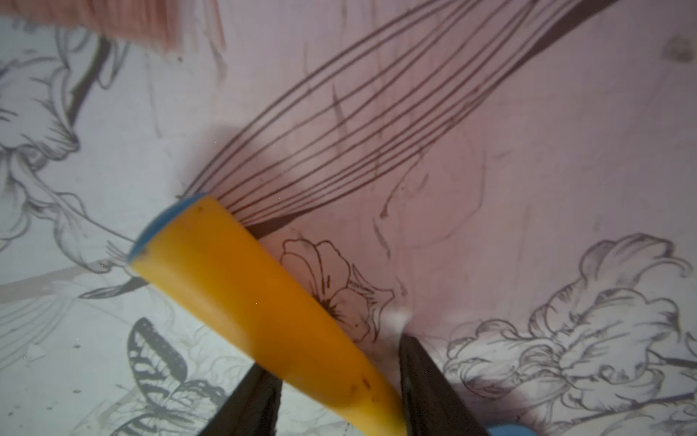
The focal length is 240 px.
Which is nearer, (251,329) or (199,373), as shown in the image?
(251,329)

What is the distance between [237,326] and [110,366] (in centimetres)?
8.4

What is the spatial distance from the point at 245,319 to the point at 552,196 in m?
0.10

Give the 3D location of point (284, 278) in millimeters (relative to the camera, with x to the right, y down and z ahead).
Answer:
(-18, 18, 75)

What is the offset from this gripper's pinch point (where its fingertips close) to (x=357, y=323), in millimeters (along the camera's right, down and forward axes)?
(5, -12, -2)

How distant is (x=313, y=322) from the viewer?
0.07 m

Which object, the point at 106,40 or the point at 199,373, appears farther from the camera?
the point at 199,373

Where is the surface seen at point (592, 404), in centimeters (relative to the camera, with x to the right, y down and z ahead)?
(10.7, 7.6, 10.5)

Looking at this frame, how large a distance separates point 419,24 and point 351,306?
0.08m

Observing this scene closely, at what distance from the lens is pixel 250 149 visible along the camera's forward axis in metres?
0.07

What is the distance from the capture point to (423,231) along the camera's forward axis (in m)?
0.08

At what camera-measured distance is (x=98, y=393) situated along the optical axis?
4.21 inches

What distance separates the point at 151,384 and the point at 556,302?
16.5 centimetres

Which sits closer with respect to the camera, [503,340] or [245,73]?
[245,73]

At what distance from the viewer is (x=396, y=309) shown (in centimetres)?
9.1

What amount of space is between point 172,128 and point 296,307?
0.202 ft

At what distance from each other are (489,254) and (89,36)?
133 millimetres

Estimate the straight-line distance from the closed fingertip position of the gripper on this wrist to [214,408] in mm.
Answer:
66

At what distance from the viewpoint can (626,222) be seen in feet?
0.26

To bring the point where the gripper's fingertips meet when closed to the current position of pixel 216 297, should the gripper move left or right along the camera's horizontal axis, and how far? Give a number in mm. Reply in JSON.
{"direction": "left", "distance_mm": 33}

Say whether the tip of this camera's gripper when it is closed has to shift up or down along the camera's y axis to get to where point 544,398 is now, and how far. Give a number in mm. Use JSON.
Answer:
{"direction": "down", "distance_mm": 23}

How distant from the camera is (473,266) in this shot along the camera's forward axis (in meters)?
0.09

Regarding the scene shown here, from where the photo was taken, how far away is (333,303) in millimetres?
91

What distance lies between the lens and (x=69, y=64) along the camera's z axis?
2.66 inches

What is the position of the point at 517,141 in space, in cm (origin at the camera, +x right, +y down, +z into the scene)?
(5.2, -2.0, 7.3)
